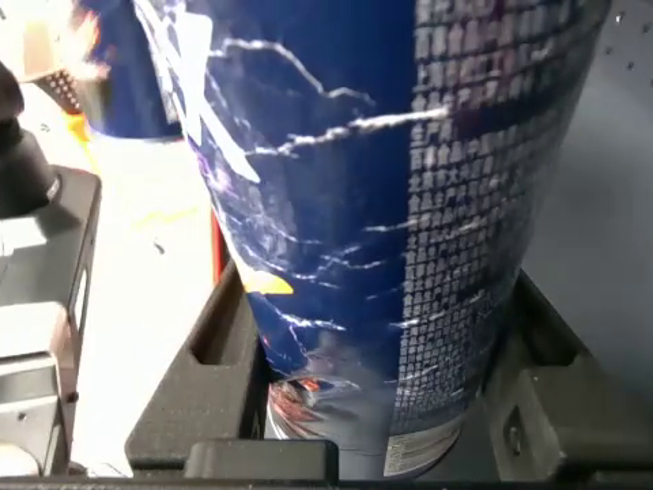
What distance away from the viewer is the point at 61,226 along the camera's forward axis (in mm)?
476

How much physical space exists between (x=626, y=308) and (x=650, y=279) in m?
0.024

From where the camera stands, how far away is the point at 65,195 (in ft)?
1.643

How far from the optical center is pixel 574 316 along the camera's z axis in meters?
0.210

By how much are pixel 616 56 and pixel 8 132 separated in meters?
0.532

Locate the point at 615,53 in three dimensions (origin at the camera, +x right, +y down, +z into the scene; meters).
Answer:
(0.217, -0.143, 0.329)

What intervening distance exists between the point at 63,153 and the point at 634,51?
72.2 centimetres

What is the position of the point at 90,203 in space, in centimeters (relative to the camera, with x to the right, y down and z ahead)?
(-26.4, -4.6, 50.8)

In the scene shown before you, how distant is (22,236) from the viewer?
46.3cm

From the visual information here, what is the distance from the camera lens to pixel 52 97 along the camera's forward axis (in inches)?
25.73

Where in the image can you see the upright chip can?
(380,204)

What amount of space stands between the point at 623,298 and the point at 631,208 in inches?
2.66

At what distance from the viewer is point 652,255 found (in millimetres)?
227

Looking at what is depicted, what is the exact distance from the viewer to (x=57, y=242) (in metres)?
0.463

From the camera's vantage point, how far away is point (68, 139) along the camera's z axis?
69.0cm
